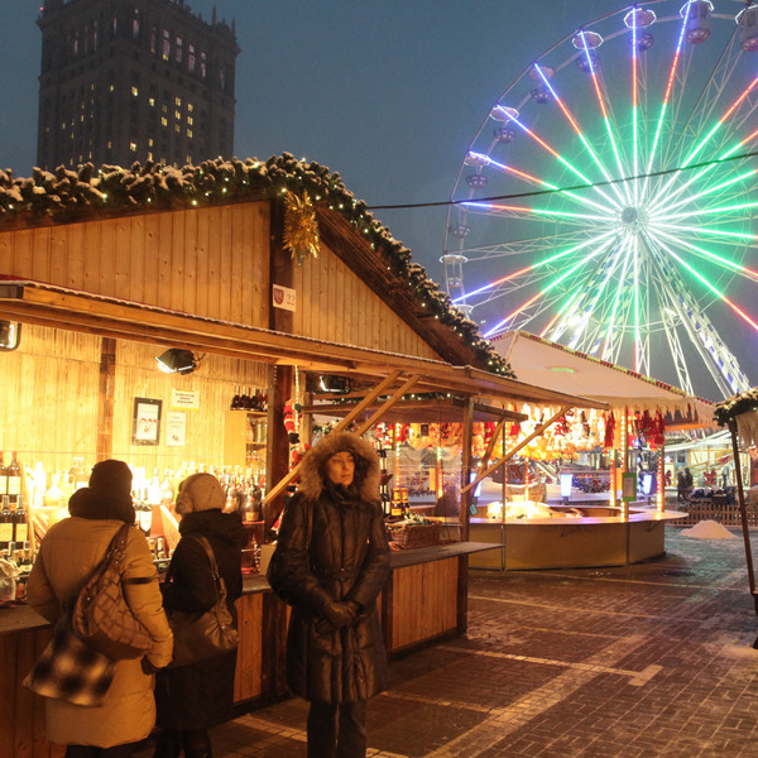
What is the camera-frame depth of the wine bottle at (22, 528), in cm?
519.5
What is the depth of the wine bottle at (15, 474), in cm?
522.3
